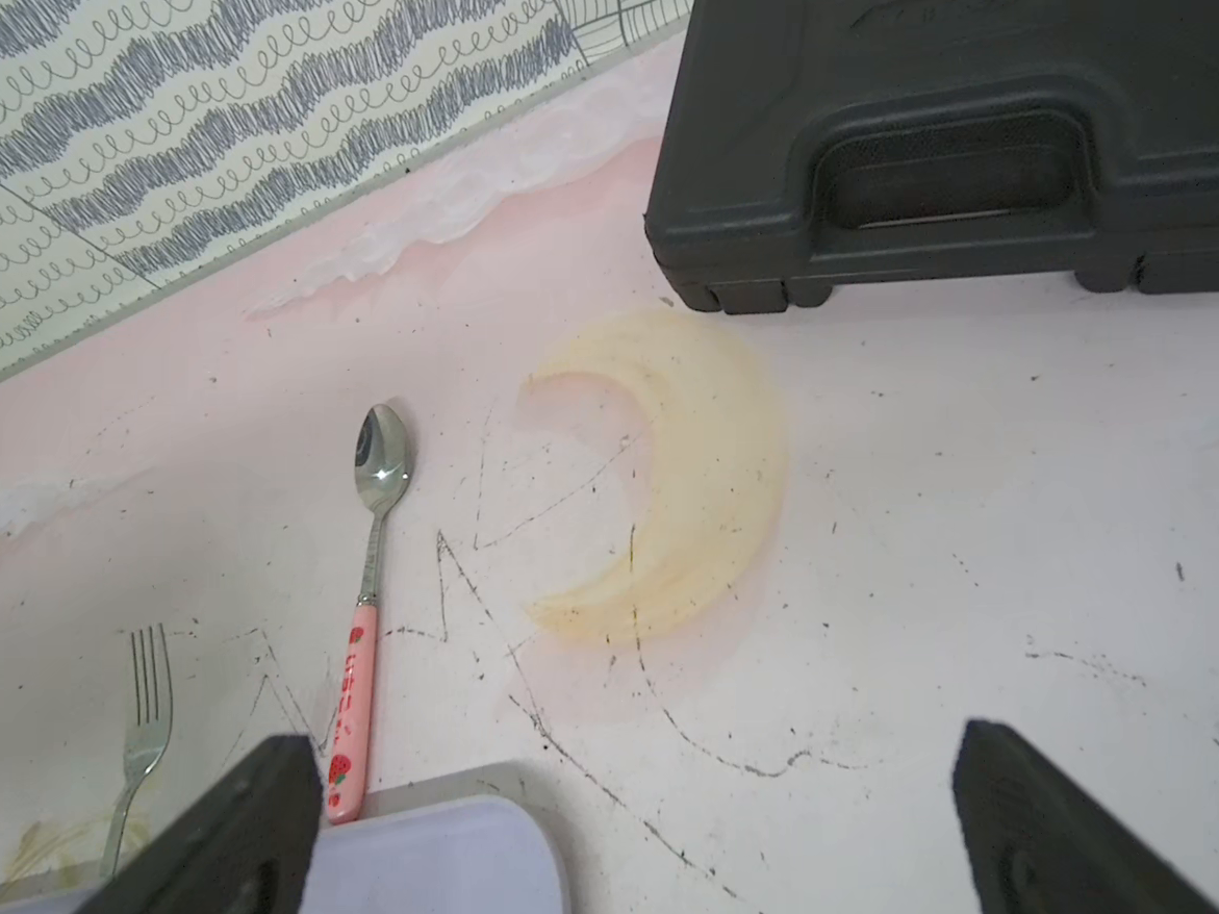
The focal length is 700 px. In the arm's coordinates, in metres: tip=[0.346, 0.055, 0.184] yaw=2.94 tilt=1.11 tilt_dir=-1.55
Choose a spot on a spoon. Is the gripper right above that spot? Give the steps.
Spoon: pixel (383, 461)
Where the gripper would land: (835, 837)
Gap right in the image ~ -0.200 m
Gap up in the image ~ 0.152 m
Image right, in the arm's axes = (cos(yaw), sin(yaw)) = (cos(2.94), sin(2.94)) = (-0.980, 0.200)
Image up, in the arm's axes = (-sin(yaw), cos(yaw)) = (-0.200, -0.980)
Move = gap right * image right + gap up * image up = -0.200 * (-0.980, 0.200) + 0.152 * (-0.200, -0.980) = (0.166, -0.189) m
Goal = tip + move = (0.346, 0.055) + (0.166, -0.189) = (0.512, -0.134) m
Distance to move = sqrt(0.166**2 + (-0.189)**2) = 0.252 m
Lined up (within 0.02 m)? 0.252 >= 0.02, so no
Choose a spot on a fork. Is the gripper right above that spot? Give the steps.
Fork: pixel (147, 734)
Where the gripper would land: (835, 837)
Gap right in the image ~ -0.335 m
Gap up in the image ~ 0.043 m
Image right, in the arm's axes = (cos(yaw), sin(yaw)) = (cos(2.94), sin(2.94)) = (-0.980, 0.200)
Image up, in the arm's axes = (-sin(yaw), cos(yaw)) = (-0.200, -0.980)
Move = gap right * image right + gap up * image up = -0.335 * (-0.980, 0.200) + 0.043 * (-0.200, -0.980) = (0.320, -0.109) m
Goal = tip + move = (0.346, 0.055) + (0.320, -0.109) = (0.666, -0.054) m
Distance to move = sqrt(0.320**2 + (-0.109)**2) = 0.338 m
Lined up (within 0.02 m)? 0.338 >= 0.02, so no
